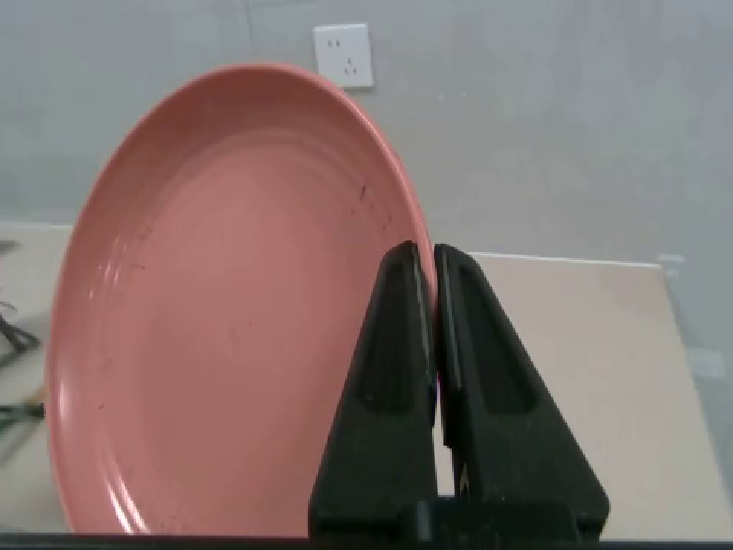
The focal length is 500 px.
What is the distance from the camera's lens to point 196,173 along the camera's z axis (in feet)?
0.603

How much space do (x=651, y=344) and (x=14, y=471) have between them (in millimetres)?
781

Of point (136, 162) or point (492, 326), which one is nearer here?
point (492, 326)

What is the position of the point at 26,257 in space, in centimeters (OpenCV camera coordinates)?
(-67.9, -3.5, 102.3)

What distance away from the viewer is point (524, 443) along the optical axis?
74mm

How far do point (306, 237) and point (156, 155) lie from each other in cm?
6.8

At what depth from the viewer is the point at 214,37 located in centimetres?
77.5

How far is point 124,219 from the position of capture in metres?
0.193

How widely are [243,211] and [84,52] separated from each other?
0.888m

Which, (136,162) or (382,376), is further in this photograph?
(136,162)

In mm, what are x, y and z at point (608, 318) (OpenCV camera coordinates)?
(340, 62, 686)

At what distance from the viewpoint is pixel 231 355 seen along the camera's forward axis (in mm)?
175

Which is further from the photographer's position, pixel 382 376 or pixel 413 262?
pixel 413 262

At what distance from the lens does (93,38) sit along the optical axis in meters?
0.844

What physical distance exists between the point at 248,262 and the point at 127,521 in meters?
0.101

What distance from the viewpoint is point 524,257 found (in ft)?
2.621

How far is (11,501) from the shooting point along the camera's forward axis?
54.3 centimetres
